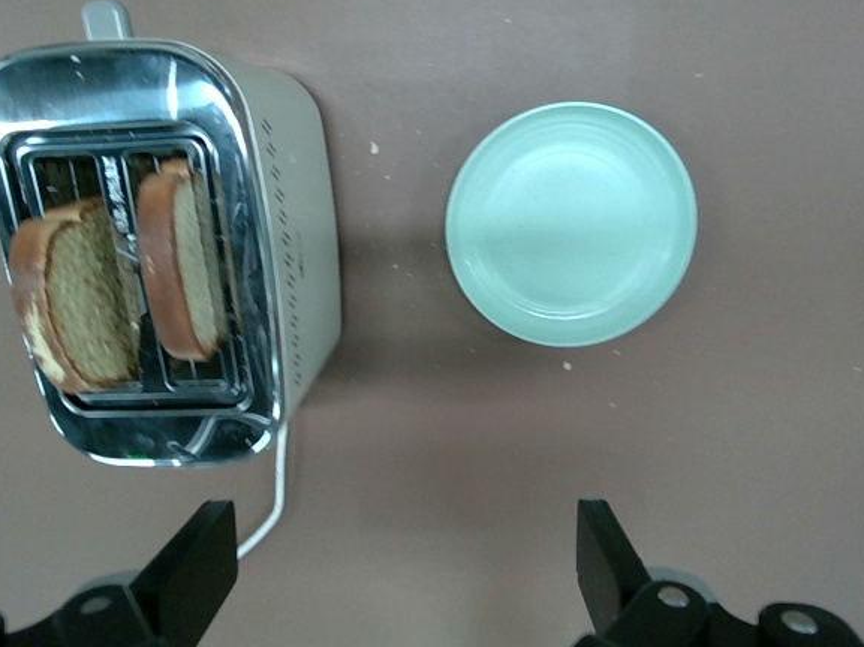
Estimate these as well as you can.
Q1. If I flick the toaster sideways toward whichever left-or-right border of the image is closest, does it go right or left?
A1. Left.

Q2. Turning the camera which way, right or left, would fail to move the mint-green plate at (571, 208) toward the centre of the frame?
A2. Left.

